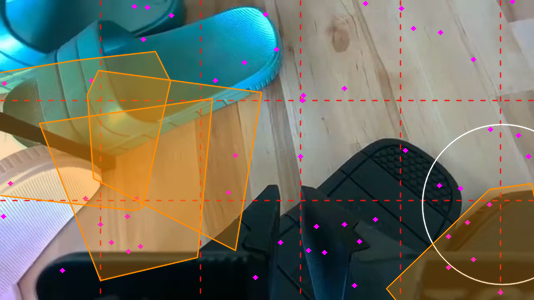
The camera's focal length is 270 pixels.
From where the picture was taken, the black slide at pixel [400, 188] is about 18.6 centimetres away.
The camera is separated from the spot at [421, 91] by 24.4 centimetres.
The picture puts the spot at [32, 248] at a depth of 22.3 centimetres.
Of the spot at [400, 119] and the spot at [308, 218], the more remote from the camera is the spot at [400, 119].
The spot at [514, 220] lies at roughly 18.4 centimetres from the camera.
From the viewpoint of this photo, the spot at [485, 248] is 17.3 centimetres away.
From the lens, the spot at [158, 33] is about 25.3 centimetres away.
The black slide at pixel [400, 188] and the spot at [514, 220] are 8.1 centimetres apart.
